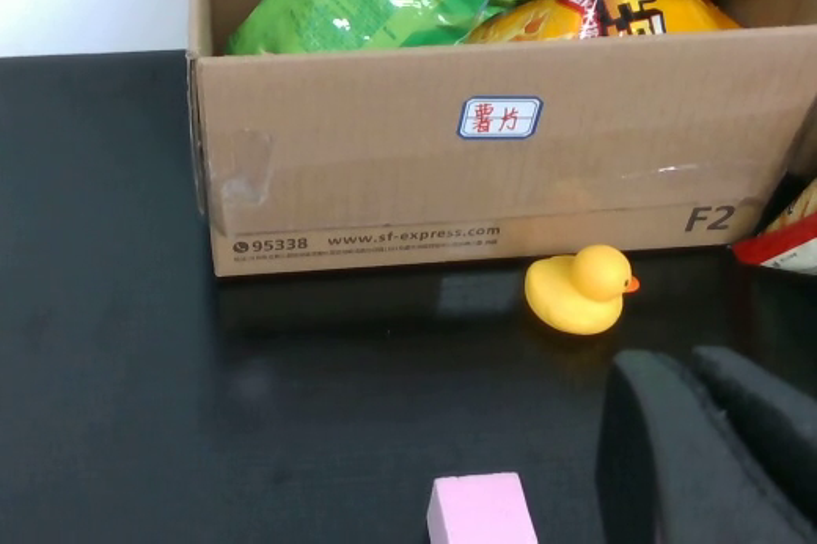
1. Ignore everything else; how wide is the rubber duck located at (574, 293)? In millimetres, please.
about 54 mm
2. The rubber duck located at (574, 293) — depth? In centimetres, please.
about 49.4 cm
